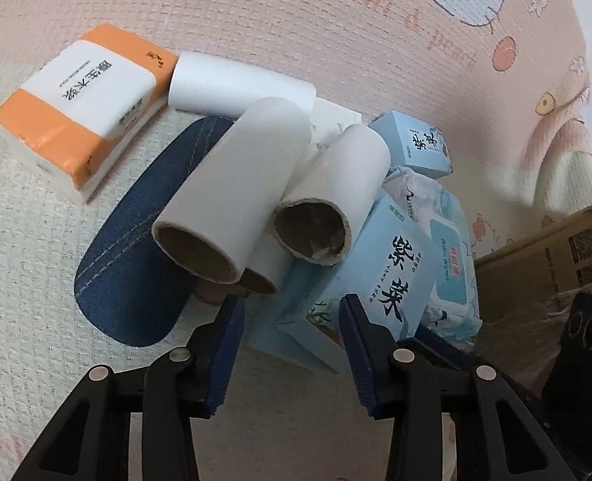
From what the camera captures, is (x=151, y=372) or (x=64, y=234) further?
(x=64, y=234)

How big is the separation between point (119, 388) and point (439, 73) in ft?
1.353

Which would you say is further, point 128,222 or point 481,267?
point 481,267

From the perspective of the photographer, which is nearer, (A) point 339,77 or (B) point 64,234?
(B) point 64,234

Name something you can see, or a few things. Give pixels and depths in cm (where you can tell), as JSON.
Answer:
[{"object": "brown cardboard box", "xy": [546, 263]}, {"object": "orange tissue pack", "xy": [84, 105], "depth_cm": 11.4}]

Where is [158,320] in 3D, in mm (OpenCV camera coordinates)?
(-70, 42, 129)

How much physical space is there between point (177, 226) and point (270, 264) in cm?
6.3

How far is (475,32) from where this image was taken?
0.786 feet

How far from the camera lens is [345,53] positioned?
0.241 meters

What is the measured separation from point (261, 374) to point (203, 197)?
0.427 ft

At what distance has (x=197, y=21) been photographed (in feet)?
0.605

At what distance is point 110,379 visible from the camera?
0.218 feet

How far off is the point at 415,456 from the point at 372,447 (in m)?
0.210

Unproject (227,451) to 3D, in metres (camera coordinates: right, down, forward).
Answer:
(-0.046, 0.142, 0.148)

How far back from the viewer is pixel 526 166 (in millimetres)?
438

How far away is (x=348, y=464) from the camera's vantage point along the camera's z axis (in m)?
0.180

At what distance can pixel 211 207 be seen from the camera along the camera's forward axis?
118 millimetres

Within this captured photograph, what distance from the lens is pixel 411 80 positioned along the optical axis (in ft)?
0.924
